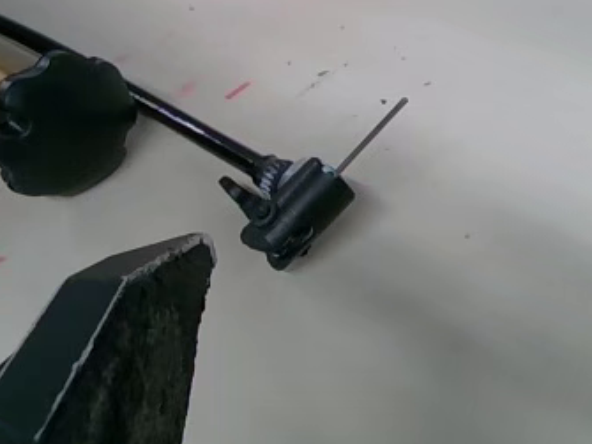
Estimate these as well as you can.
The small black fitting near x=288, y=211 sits 18.3 centimeters from the camera.
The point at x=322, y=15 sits 27.3 centimeters from the camera.
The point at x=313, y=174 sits 18.5 centimeters from the camera.
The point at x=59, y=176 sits 21.2 centimeters from the camera.
